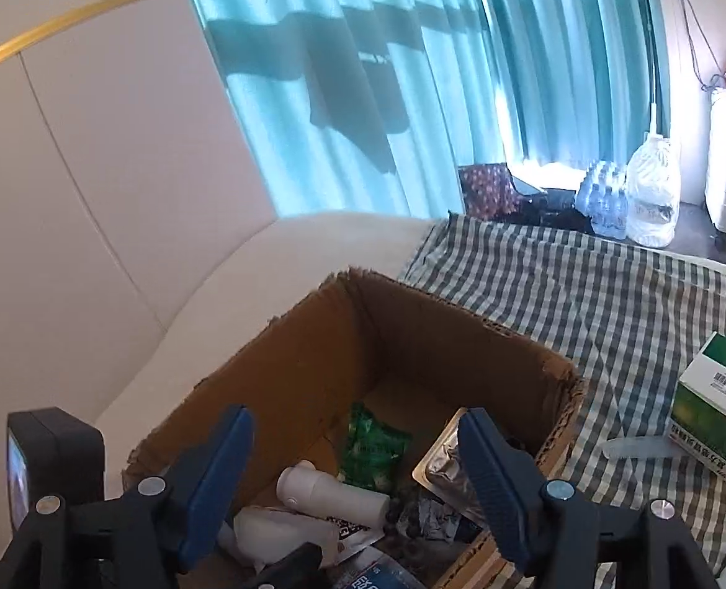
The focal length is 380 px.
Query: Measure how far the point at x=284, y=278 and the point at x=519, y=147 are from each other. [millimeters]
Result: 1858 millimeters
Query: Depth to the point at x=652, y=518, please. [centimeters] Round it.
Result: 6 centimeters
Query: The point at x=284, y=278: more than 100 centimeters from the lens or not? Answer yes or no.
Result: no
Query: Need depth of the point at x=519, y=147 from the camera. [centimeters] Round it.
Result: 194 centimeters
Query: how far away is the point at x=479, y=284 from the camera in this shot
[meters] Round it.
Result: 0.48 meters
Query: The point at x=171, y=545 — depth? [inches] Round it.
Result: 2 inches
